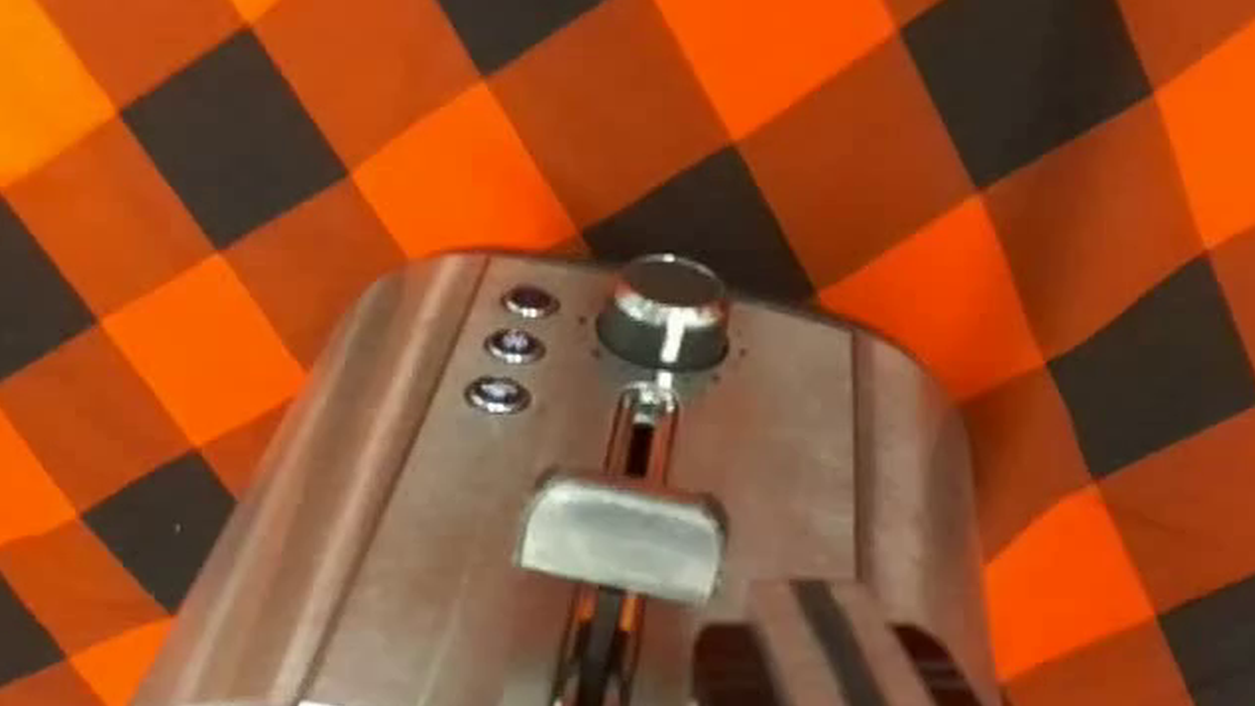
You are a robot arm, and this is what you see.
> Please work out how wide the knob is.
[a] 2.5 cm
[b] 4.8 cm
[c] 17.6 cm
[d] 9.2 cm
a
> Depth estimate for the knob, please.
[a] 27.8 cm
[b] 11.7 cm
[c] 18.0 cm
a
